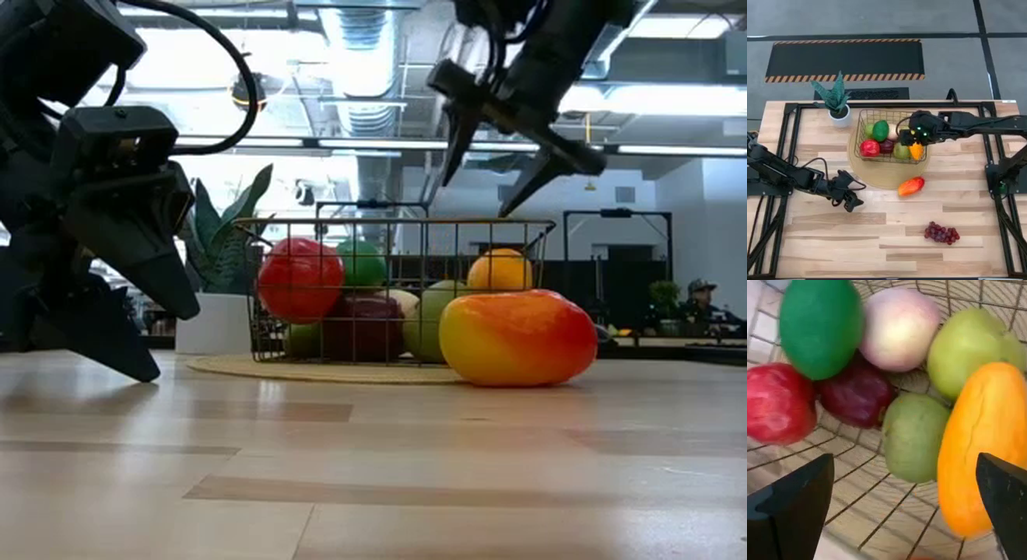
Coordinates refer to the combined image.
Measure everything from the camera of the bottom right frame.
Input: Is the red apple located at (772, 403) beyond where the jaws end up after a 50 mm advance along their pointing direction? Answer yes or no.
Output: yes
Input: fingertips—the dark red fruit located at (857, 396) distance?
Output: 129 mm
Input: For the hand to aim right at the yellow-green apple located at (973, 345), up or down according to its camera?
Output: up
